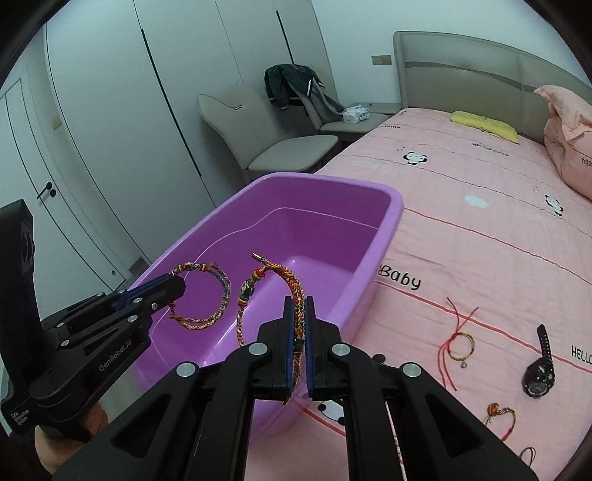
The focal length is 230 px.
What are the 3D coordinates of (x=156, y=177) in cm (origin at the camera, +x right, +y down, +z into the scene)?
(-71.6, -38.1, 94.5)

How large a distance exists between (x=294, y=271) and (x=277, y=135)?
106.5 cm

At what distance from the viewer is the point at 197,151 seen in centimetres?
105.9

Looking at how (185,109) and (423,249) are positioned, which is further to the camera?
(185,109)

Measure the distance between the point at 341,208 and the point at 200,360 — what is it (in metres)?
0.350

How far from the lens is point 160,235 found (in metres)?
1.071

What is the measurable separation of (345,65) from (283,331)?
221.4 cm

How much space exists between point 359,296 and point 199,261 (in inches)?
9.73

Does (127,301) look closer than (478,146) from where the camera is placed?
Yes

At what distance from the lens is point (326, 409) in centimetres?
25.8

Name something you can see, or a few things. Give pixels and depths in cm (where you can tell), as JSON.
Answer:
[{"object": "black watch", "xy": [540, 366]}, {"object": "small charm bracelet", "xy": [499, 416]}, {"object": "bedsheet", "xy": [481, 229], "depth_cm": 41.0}, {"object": "red-string bracelet", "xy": [458, 340]}]

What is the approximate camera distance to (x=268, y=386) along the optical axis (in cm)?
6.6

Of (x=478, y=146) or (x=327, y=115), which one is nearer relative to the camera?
(x=478, y=146)

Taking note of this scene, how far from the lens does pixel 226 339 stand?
1.214 ft

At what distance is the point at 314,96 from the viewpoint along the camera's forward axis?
1.150m

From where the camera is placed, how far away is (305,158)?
954 millimetres

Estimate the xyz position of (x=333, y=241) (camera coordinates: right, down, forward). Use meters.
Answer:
(0.062, -0.019, 0.392)

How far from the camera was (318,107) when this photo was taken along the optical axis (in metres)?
1.211
